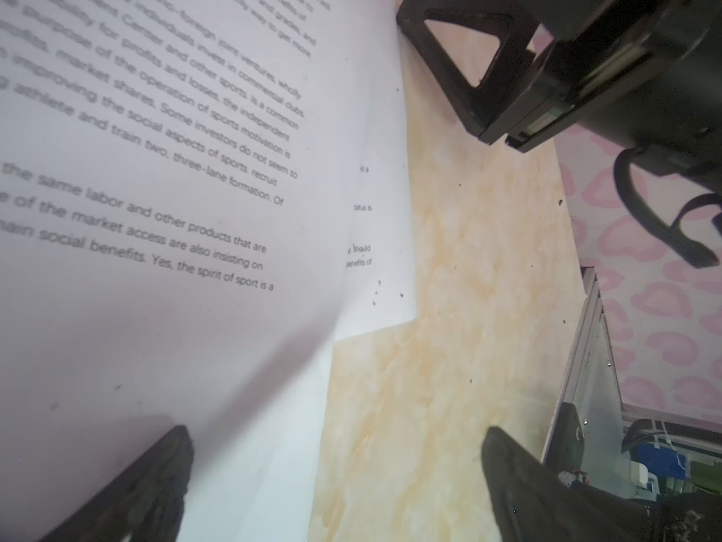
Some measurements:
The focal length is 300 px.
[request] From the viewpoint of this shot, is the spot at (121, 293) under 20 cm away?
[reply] Yes
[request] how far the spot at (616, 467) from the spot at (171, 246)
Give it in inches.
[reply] About 27.1 in
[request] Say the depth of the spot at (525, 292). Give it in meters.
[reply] About 0.300 m
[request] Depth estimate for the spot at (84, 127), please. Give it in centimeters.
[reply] About 7.9 cm
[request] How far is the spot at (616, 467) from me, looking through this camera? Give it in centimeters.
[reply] About 51.6 cm
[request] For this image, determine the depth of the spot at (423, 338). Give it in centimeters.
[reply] About 18.9 cm
